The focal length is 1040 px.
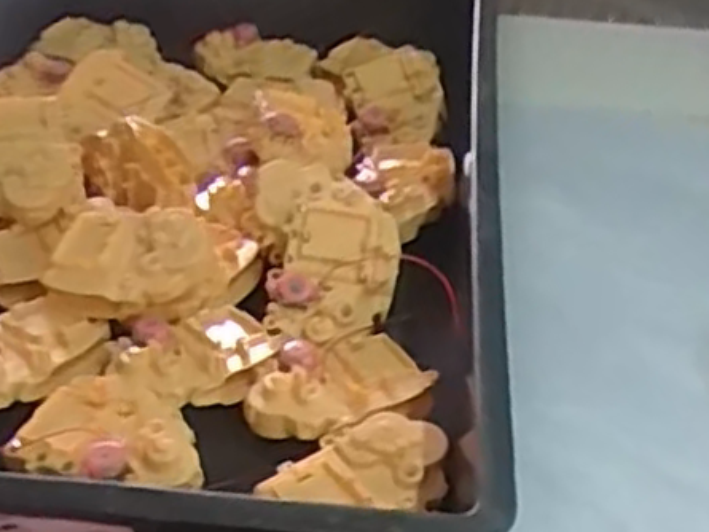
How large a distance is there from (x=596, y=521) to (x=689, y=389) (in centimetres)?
10.4

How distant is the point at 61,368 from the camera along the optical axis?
1.865ft

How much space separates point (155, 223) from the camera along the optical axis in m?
0.60

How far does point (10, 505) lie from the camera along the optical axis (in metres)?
0.42

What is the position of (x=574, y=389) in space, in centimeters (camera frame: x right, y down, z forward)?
(10.8, 6.1, 50.7)

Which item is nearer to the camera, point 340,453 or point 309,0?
point 340,453

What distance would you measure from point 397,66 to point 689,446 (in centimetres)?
40.4

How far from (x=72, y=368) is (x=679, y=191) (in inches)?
15.20

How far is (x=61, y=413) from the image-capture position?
21.07 inches

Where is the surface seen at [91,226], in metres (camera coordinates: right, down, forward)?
(-0.154, -0.022, 0.615)

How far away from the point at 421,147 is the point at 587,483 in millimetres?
339

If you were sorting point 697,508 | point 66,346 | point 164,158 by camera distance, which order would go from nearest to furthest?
point 697,508 → point 66,346 → point 164,158

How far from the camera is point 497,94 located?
2.300 ft

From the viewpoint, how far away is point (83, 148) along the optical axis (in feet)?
2.31

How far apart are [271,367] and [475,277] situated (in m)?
0.12

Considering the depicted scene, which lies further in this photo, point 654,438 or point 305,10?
point 305,10

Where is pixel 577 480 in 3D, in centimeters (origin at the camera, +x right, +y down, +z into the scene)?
(10.1, 9.8, 46.5)

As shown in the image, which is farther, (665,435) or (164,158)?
(164,158)

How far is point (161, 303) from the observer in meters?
0.59

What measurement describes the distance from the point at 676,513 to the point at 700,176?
11.33 inches

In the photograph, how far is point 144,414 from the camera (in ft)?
1.76

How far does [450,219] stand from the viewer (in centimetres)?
69.9

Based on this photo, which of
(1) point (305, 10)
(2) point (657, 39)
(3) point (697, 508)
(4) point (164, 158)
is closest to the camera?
(3) point (697, 508)
